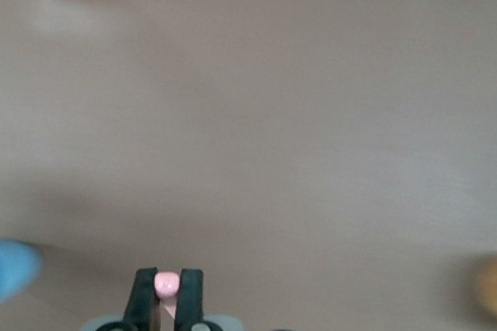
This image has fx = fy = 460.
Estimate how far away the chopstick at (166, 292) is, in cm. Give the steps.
Physical size ≈ 1.2 cm
Edges: (166, 272), (166, 310)
Apparent size = 310 - 272 = 38 px
Distance from the camera = focal length · physical size / apparent size = 460 · 1.2 / 38 = 14.5 cm
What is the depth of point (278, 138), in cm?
59.9
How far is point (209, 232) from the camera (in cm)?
59.5
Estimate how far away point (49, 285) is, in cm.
61.4
